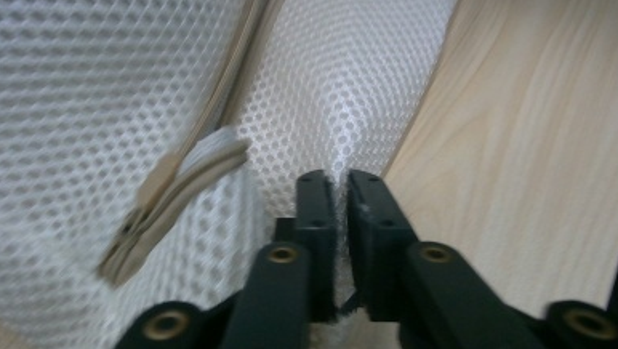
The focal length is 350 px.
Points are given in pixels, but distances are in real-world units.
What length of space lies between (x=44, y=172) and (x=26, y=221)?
14 millimetres

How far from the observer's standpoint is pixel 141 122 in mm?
104

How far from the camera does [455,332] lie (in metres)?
0.048

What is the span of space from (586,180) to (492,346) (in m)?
0.117

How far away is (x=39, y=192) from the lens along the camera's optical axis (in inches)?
3.67

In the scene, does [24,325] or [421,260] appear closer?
[421,260]

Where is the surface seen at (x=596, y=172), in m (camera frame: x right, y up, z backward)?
(0.109, 0.001, -0.130)

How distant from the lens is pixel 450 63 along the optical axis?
0.145m

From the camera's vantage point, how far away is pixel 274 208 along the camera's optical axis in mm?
103

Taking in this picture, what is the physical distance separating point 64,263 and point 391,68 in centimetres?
11.7

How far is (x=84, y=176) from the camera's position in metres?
0.099

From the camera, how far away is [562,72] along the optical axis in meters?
0.147

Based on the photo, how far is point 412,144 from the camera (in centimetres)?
12.7

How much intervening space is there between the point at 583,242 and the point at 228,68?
0.444 ft

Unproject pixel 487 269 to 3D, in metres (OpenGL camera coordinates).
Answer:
(0.060, -0.032, -0.115)

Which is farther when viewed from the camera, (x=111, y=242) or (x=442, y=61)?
(x=442, y=61)

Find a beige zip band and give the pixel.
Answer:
[178, 183]

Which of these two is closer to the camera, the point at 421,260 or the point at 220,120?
the point at 421,260
